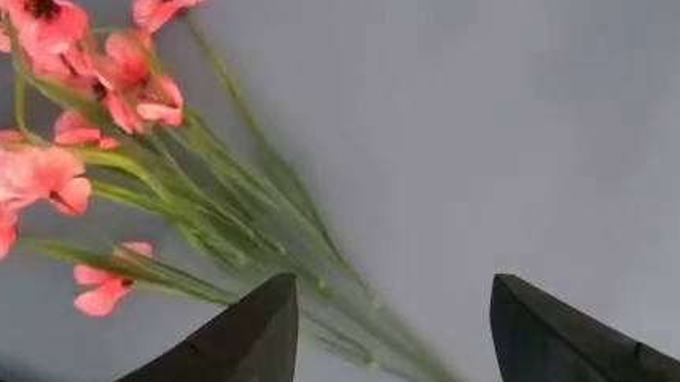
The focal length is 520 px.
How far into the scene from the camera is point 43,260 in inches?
9.79

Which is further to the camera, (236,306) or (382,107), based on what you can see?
(382,107)

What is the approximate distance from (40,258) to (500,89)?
0.771ft

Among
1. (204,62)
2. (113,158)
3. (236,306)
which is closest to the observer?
(236,306)

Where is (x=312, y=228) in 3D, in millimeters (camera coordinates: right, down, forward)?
(-13, 18, 250)

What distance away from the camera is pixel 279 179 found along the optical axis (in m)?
0.248

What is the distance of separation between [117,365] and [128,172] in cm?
10.2

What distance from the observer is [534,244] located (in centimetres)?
25.5

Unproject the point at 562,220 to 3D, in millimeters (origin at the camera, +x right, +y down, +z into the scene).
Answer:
(111, 15, 254)

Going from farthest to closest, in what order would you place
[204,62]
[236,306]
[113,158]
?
[204,62], [113,158], [236,306]

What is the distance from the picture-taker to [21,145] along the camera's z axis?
8.12 inches

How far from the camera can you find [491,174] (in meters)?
0.250

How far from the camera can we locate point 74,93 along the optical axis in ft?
0.662

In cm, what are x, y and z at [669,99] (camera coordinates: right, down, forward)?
(15.8, -4.4, 24.6)

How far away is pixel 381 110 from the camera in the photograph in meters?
0.244

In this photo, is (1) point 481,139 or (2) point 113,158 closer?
(2) point 113,158

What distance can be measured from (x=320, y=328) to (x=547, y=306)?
184 mm

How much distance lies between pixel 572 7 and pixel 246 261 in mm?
192

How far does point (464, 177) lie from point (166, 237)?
14.5 cm

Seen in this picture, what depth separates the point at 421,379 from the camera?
0.263 m

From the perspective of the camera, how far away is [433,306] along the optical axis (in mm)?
258

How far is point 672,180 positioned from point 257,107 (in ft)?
0.676
